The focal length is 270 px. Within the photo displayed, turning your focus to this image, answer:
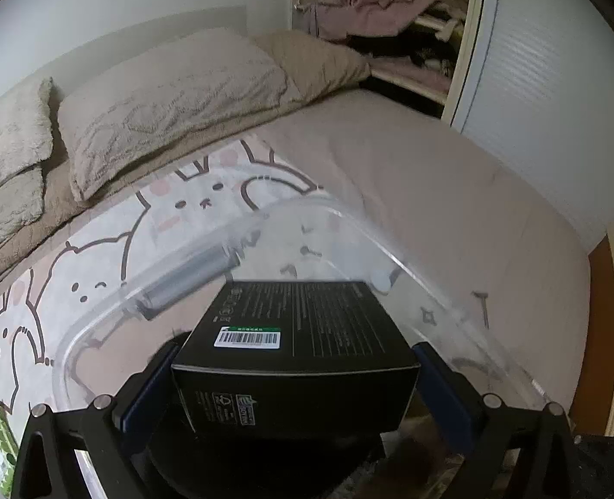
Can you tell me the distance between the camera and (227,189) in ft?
1.692

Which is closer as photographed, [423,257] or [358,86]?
[423,257]

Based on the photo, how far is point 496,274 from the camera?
1.316 ft

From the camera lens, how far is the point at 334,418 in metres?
0.091

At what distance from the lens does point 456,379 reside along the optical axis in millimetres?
77

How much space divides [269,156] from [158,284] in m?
0.463

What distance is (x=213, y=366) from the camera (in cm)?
9.0

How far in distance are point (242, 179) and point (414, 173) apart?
0.388m

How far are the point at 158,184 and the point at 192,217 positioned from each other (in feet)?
0.519

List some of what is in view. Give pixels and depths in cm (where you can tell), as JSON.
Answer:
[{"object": "clear plastic container", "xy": [194, 275]}, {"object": "closet", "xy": [384, 25]}, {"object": "black box", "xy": [297, 348], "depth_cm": 10.4}, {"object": "cartoon-print blanket", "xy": [94, 249], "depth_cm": 40.9}]

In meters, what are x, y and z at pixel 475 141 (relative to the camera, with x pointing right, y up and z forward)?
(0.555, 0.364, 0.697)

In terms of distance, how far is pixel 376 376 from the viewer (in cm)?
9.0

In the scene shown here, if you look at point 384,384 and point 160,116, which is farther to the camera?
point 160,116

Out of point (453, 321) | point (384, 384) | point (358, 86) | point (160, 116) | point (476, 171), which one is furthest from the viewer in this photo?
point (358, 86)

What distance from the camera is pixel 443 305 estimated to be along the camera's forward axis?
358 millimetres

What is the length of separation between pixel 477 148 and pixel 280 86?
635 mm

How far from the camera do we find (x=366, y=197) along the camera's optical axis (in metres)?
0.509

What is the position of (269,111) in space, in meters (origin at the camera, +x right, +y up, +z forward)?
(-0.103, 0.403, 0.692)
